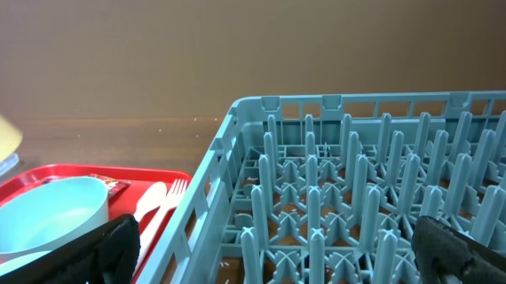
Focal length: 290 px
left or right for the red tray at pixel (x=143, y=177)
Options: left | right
left
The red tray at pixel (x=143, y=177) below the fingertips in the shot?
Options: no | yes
no
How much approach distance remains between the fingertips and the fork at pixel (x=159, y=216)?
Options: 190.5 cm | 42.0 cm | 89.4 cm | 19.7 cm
19.7 cm
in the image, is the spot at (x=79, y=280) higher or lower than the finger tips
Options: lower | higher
lower
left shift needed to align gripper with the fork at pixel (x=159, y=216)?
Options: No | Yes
Yes
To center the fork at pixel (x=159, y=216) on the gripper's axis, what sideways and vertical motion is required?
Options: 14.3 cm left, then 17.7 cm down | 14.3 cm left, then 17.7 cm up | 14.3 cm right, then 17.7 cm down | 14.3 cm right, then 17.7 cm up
14.3 cm left, then 17.7 cm down
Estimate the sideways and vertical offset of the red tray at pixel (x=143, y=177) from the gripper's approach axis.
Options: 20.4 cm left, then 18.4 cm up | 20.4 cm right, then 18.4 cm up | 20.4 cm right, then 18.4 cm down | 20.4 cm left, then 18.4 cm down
20.4 cm left, then 18.4 cm down
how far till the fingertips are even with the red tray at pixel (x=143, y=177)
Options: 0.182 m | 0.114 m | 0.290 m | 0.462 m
0.290 m
